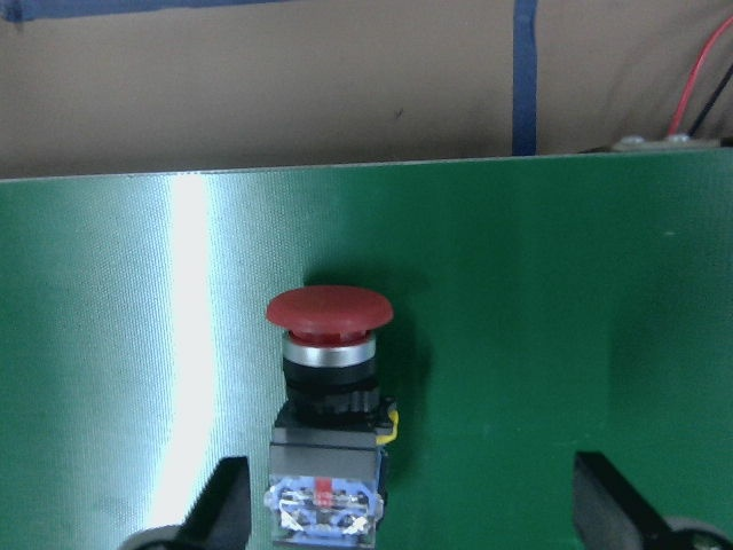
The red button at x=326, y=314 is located 5.2 cm from the end effector's fingertips.
